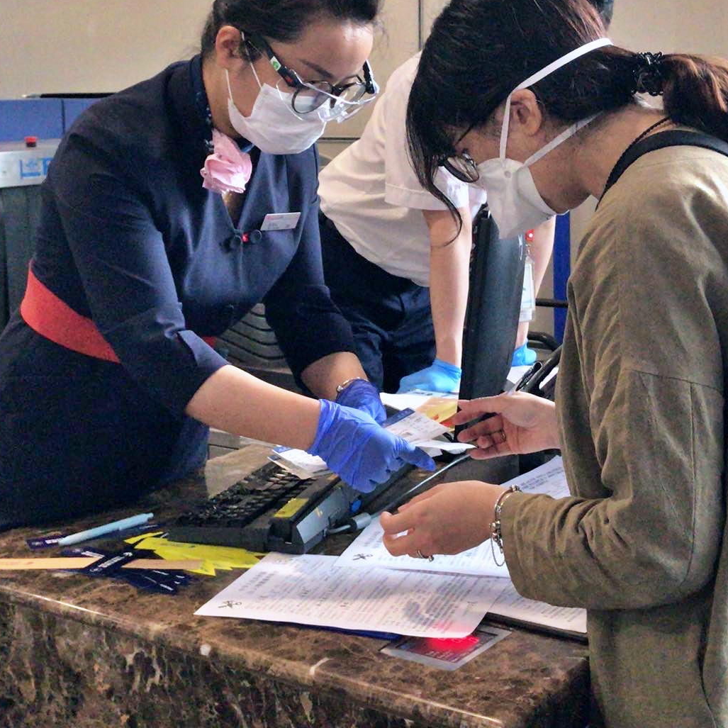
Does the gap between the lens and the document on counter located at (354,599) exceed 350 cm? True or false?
False.
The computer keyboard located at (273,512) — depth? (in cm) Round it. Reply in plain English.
I'd say 171 cm.
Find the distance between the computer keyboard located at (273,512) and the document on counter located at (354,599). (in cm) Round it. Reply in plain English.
Around 19 cm, point to point.
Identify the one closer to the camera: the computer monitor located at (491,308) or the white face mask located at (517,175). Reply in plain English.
The white face mask sits closer.
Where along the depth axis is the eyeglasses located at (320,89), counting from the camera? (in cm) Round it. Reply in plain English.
It's 181 cm away.
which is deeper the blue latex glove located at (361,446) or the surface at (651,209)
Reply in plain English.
The blue latex glove located at (361,446) is further.
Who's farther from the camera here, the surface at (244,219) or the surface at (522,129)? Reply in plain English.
Farther: the surface at (244,219)
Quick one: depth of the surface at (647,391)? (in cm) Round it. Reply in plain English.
130 cm.
